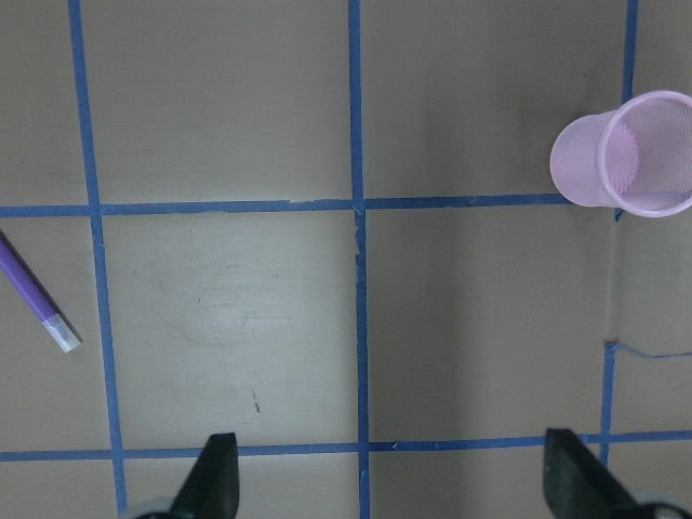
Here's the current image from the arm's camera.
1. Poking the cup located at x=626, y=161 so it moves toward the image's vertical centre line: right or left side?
right
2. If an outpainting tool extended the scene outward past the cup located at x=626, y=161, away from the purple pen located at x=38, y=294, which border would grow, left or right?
right
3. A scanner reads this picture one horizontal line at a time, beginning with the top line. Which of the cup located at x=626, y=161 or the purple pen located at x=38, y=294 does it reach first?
the cup
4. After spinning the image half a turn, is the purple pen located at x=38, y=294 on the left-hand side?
no
